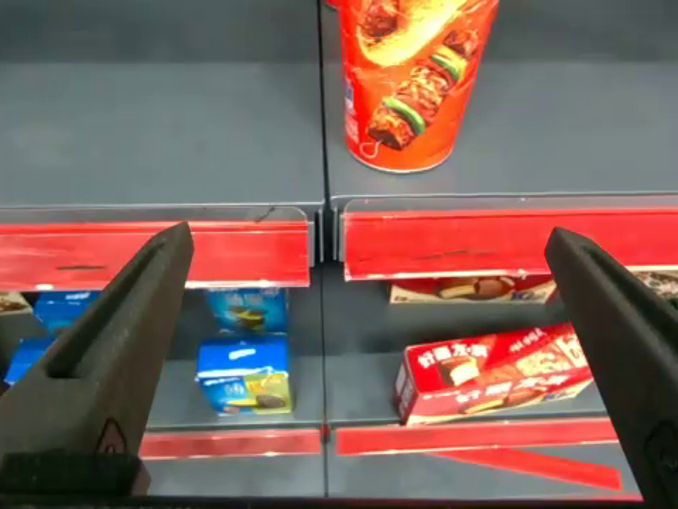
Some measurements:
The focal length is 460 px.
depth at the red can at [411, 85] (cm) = 23
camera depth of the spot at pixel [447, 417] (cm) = 57
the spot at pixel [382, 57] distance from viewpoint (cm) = 22
